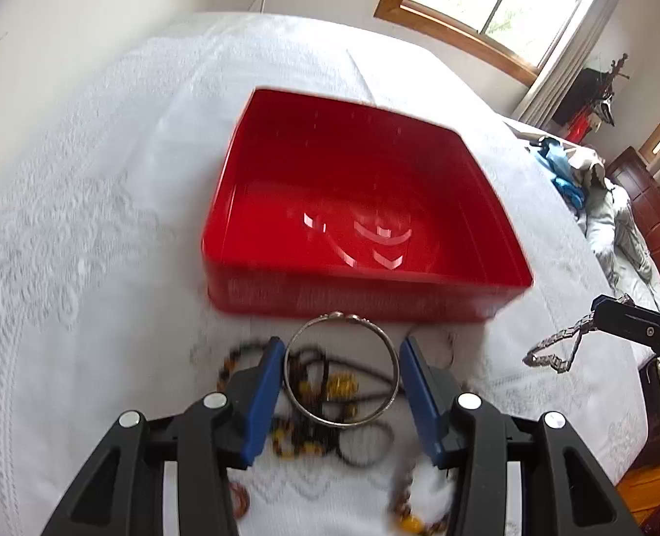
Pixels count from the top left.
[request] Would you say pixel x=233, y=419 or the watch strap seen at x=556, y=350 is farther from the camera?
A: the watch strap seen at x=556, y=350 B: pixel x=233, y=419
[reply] A: the watch strap seen at x=556, y=350
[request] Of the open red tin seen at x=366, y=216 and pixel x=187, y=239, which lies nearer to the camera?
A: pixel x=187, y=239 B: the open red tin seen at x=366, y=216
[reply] A: pixel x=187, y=239
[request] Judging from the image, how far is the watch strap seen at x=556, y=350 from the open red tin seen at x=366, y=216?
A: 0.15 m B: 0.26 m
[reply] B: 0.26 m
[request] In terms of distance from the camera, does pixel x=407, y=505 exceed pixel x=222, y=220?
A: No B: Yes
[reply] A: No
